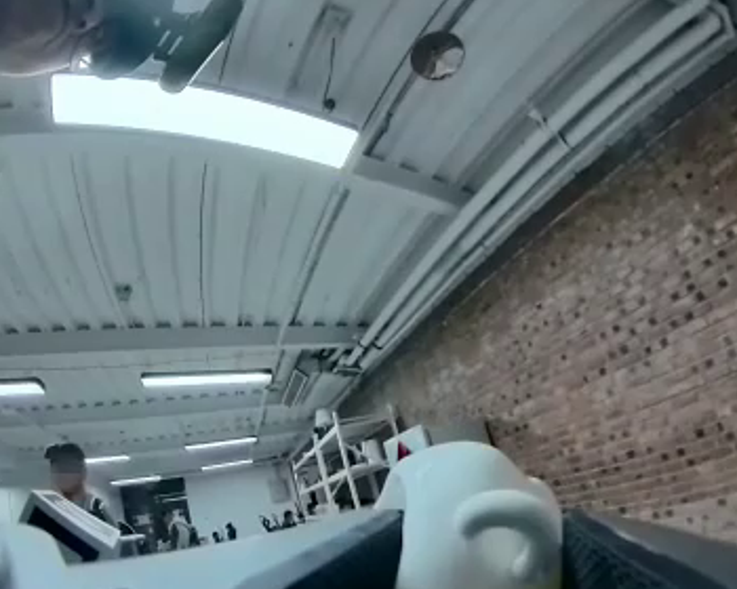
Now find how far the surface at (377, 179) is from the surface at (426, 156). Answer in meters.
0.356 meters.
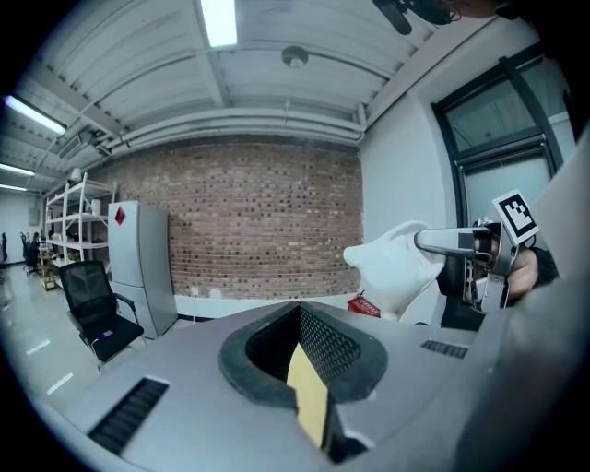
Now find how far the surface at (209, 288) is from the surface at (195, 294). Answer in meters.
0.235 meters.
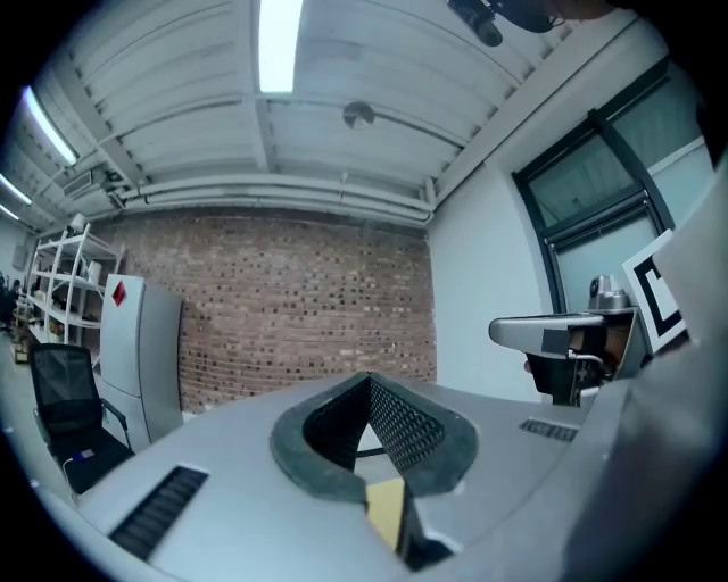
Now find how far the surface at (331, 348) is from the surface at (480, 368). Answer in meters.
1.308 meters.
